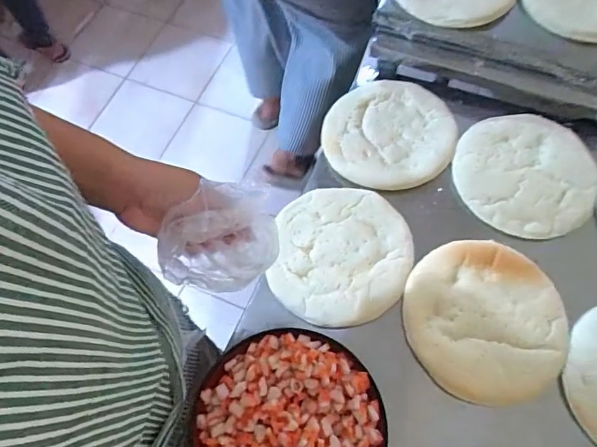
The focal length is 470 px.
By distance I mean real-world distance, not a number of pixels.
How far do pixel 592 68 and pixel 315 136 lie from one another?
857 millimetres

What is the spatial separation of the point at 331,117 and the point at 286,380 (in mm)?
408

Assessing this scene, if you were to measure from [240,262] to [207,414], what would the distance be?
227mm

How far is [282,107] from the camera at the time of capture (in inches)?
55.53

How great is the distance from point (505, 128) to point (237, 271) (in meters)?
0.490

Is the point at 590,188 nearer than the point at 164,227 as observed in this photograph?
No

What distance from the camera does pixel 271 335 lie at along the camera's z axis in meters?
0.580

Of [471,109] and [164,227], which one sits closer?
[164,227]

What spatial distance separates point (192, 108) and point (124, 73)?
0.291 metres

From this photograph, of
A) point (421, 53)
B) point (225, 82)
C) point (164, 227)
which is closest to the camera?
point (164, 227)

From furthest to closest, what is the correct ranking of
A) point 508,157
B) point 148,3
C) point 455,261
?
point 148,3
point 508,157
point 455,261

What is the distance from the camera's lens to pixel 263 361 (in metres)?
0.562

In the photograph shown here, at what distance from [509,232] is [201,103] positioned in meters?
1.286

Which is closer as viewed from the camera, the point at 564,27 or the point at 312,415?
the point at 312,415

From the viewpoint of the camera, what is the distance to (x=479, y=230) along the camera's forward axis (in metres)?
0.643

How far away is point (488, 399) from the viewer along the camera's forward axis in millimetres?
558

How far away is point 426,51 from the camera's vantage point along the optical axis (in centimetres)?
75.6

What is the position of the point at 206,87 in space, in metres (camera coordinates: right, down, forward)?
(-0.333, -0.491, 1.689)

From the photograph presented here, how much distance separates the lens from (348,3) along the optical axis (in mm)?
984

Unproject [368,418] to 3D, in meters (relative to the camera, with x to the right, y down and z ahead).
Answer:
(0.080, 0.223, 0.532)

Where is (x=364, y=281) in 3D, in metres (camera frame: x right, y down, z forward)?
(0.087, 0.076, 0.612)

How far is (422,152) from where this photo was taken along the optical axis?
697 millimetres

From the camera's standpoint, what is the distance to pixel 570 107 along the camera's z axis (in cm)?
71.6
